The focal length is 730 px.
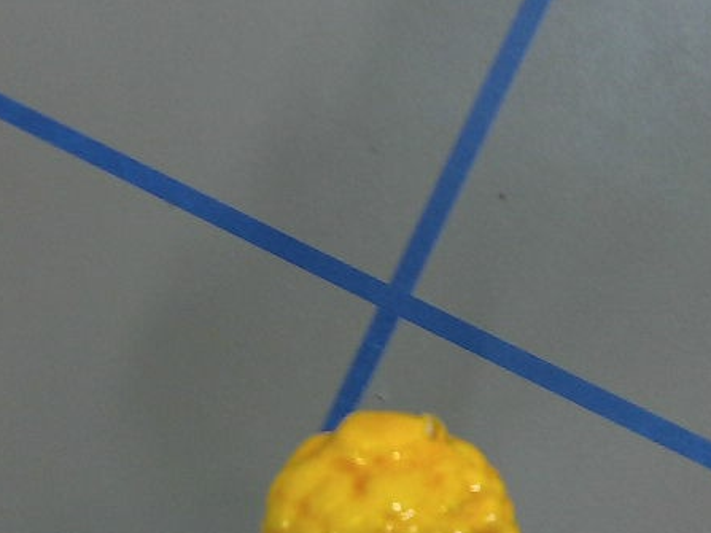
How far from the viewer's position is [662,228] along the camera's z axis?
0.298m

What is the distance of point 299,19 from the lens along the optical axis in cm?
30.9

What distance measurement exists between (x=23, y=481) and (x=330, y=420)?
14.0cm

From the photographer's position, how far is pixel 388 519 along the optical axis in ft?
0.515

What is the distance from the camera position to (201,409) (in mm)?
310

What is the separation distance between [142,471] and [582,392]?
18.8cm

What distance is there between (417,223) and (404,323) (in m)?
0.042

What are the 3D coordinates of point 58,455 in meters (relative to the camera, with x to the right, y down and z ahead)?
(-0.131, 0.083, 0.315)

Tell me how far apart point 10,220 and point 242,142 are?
4.29 inches

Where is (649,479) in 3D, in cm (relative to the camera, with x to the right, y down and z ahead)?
(11.8, 8.5, 29.7)

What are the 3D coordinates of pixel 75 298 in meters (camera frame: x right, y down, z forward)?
(-0.122, 0.014, 0.315)

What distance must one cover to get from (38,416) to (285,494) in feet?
0.633

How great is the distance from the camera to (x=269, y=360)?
0.308m

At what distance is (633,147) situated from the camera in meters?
0.299

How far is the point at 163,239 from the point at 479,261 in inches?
5.27

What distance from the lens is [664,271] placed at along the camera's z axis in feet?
0.977

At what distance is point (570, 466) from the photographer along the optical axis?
299mm

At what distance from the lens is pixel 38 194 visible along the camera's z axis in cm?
31.6
